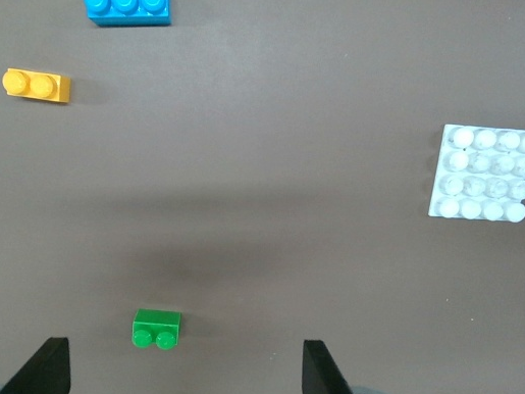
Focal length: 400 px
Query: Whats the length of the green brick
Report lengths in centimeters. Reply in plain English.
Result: Roughly 6.4 cm at its longest.
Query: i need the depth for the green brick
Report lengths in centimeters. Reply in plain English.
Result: Around 54.2 cm.
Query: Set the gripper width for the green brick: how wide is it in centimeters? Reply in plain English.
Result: My estimate is 4.5 cm.
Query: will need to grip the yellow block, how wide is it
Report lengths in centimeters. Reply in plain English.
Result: Something like 3.1 cm.
